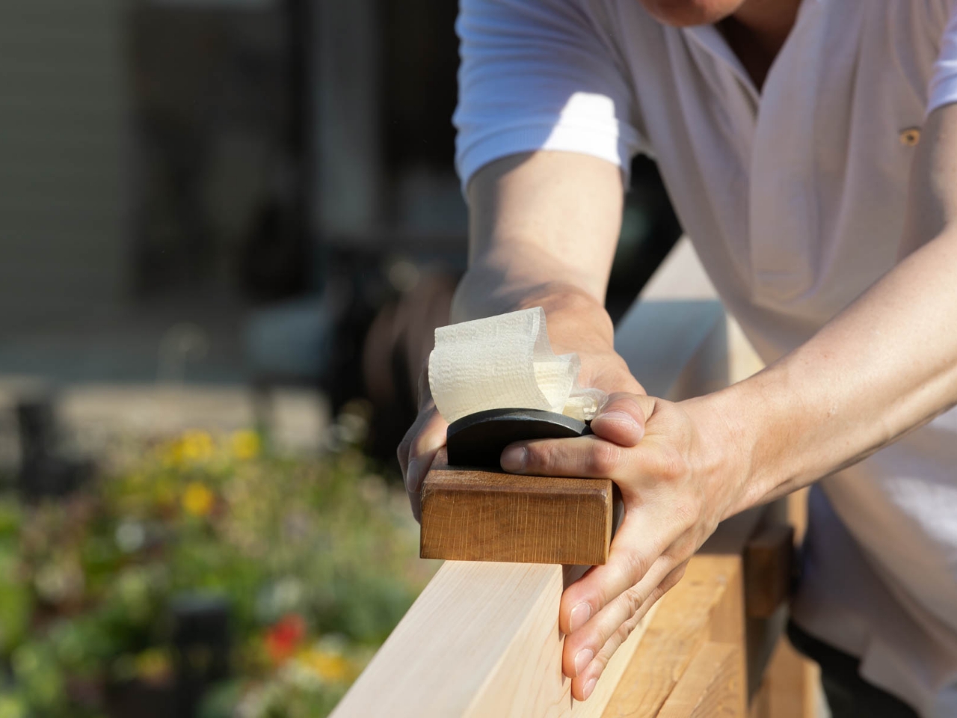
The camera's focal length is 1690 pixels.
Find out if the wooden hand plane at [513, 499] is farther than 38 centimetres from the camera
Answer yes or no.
Yes.
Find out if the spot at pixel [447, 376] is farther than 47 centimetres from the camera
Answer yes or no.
Yes.
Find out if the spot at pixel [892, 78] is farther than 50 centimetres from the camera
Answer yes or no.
Yes.
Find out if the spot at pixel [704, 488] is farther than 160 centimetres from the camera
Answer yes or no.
No.
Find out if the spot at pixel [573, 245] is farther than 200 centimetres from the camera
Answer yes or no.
No.
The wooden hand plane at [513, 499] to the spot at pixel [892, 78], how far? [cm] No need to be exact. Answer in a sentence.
The wooden hand plane at [513, 499] and the spot at pixel [892, 78] are 38 centimetres apart.
